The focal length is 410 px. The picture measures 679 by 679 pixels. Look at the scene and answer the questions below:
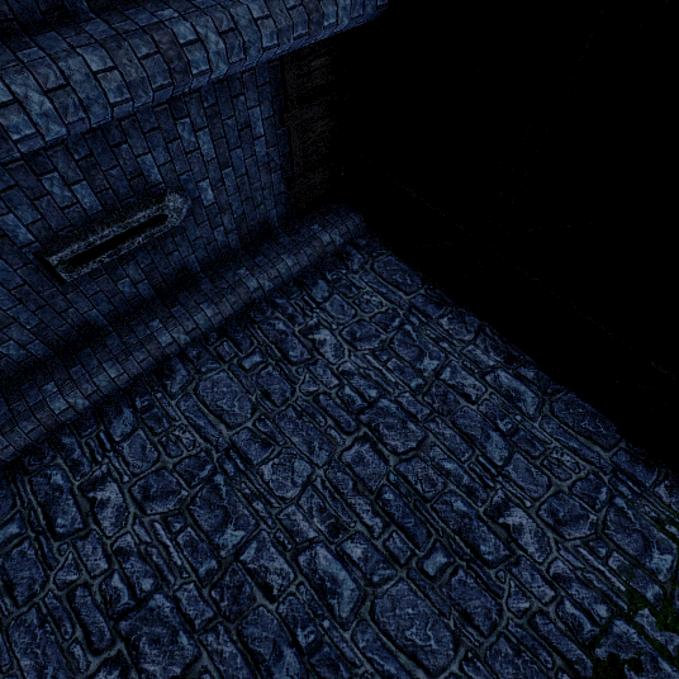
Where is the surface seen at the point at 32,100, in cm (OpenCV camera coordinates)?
(-224, -175, 295)

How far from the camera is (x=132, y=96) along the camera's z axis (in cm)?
332

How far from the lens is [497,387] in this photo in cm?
583

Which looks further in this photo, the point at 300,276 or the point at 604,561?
the point at 300,276

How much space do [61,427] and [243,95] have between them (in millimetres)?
4832

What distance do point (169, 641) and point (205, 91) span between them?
19.5 feet

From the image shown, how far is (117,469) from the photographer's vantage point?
5.20 metres

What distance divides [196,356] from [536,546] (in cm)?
508

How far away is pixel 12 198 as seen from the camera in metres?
3.98

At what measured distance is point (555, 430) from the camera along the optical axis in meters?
5.52

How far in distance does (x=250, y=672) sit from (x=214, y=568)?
104cm

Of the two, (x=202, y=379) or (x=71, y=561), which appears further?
(x=202, y=379)

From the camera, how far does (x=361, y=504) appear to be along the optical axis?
502 cm

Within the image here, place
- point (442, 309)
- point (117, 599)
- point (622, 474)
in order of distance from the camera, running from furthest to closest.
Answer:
point (442, 309)
point (622, 474)
point (117, 599)

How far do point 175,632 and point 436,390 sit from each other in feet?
13.6

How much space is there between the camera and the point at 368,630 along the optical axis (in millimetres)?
4390

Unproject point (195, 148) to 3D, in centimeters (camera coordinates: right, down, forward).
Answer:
(-175, -233, 491)

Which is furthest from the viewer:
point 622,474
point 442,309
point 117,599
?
point 442,309

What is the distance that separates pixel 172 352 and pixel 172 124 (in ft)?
9.85

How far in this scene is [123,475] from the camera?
5.16 meters

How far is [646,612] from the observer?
448cm

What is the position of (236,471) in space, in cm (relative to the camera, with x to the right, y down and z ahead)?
(-130, 167, 520)
